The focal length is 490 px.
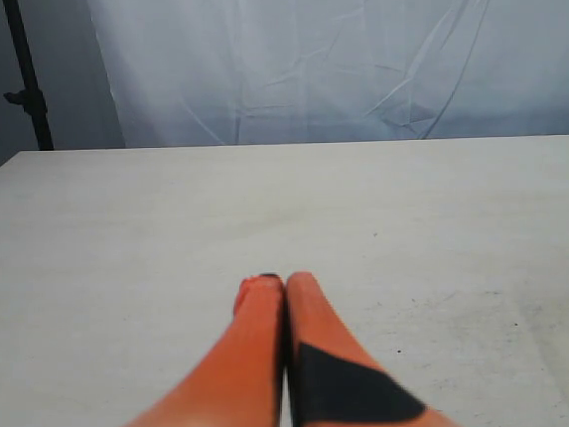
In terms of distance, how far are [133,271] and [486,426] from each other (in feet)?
1.028

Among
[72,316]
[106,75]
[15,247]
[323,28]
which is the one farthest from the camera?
[106,75]

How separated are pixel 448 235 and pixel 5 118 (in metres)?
0.735

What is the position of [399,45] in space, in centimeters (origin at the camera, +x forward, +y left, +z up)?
(66.6, -15.9, 23.2)

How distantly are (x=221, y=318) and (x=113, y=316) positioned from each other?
3.61 inches

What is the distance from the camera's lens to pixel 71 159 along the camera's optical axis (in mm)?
688

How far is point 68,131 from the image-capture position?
0.776 meters

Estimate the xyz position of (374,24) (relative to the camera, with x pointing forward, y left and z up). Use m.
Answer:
(0.652, -0.123, 0.257)

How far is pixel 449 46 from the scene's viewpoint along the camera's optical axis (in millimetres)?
665

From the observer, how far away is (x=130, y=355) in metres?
0.377

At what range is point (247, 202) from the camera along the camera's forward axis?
0.560m

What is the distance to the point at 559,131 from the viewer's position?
0.728m

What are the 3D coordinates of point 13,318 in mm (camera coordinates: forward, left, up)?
(417, 227, -87)

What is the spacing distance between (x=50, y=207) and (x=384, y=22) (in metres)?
0.487

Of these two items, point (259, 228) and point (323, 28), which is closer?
point (259, 228)

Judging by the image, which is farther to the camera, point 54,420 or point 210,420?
point 54,420

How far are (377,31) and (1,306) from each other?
54.6 cm

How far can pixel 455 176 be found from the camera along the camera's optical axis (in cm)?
58.7

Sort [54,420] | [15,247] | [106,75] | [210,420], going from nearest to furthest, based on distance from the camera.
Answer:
[210,420] → [54,420] → [15,247] → [106,75]

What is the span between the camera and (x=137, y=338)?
1.282 feet

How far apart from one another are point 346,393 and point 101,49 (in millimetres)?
725

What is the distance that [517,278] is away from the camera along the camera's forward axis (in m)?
0.427
